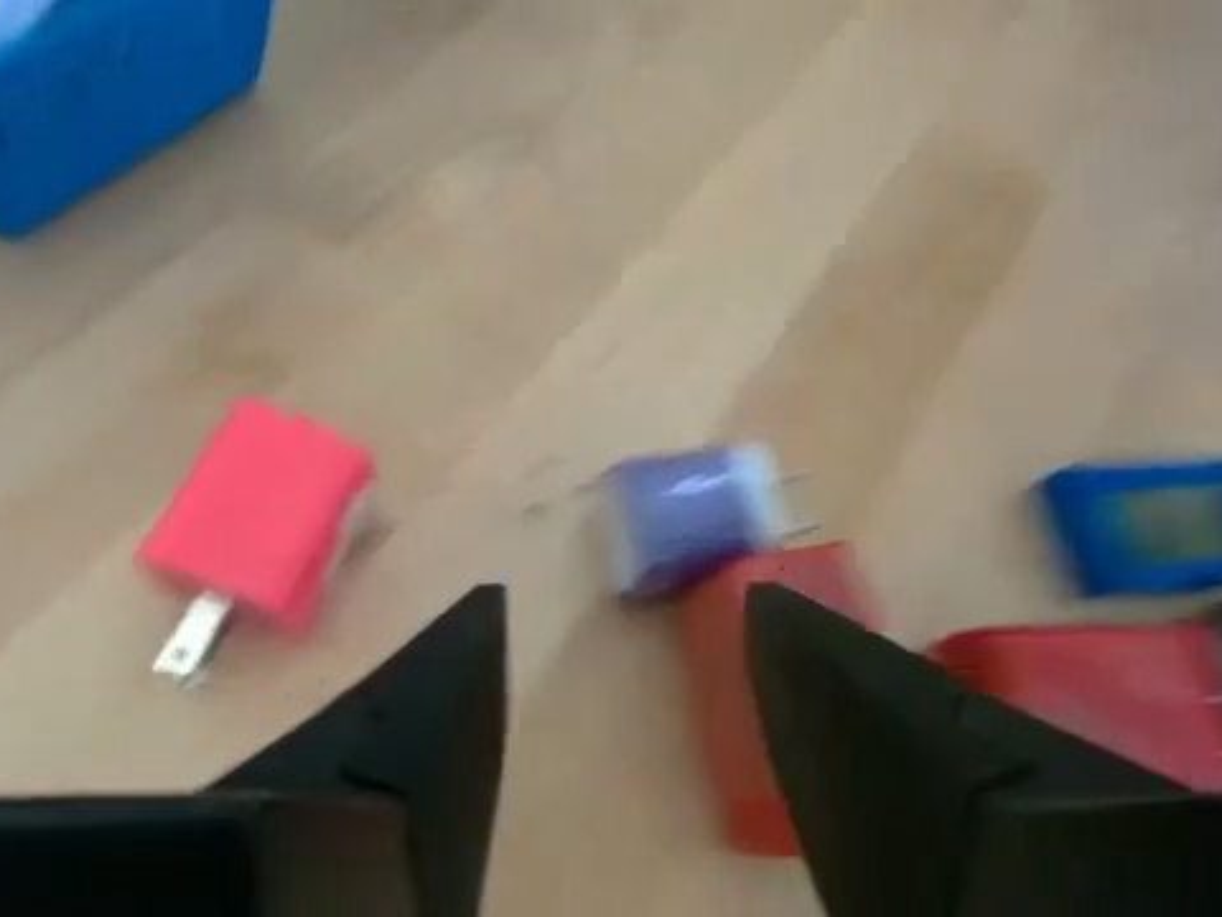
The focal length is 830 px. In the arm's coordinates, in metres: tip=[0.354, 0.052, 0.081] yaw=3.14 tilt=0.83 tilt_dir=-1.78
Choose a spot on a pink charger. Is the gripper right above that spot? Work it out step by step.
Pink charger: at (266, 518)
Going straight down, the gripper lands at: (513, 716)
Error right in the picture ≈ -0.054 m
Error up in the picture ≈ 0.029 m
Picture right, in the arm's axes = (cos(yaw), sin(yaw)) = (cos(3.14), sin(3.14)) = (-1.000, 0.002)
Picture up, in the arm's axes = (-sin(yaw), cos(yaw)) = (-0.002, -1.000)
Move = error right × picture right + error up × picture up = -0.054 × (-1.000, 0.002) + 0.029 × (-0.002, -1.000) = (0.054, -0.029) m
Target = tip + move = (0.354, 0.052) + (0.054, -0.029) = (0.408, 0.023) m
Length of the move = √(0.054² + (-0.029)²) = 0.061 m
Lined up (within 0.02 m)? 0.061 ≥ 0.02, so no
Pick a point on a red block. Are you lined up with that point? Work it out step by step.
Red block: at (813, 571)
Going straight down, the gripper lands at: (513, 716)
Error right in the picture ≈ 0.050 m
Error up in the picture ≈ 0.021 m
Picture right, in the arm's axes = (cos(yaw), sin(yaw)) = (cos(3.14), sin(3.14)) = (-1.000, 0.002)
Picture up, in the arm's axes = (-sin(yaw), cos(yaw)) = (-0.002, -1.000)
Move = error right × picture right + error up × picture up = 0.050 × (-1.000, 0.002) + 0.021 × (-0.002, -1.000) = (-0.050, -0.021) m
Target = tip + move = (0.354, 0.052) + (-0.050, -0.021) = (0.304, 0.031) m
Length of the move = √((-0.050)² + (-0.021)²) = 0.054 m
Lined up (within 0.02 m)? 0.054 ≥ 0.02, so no
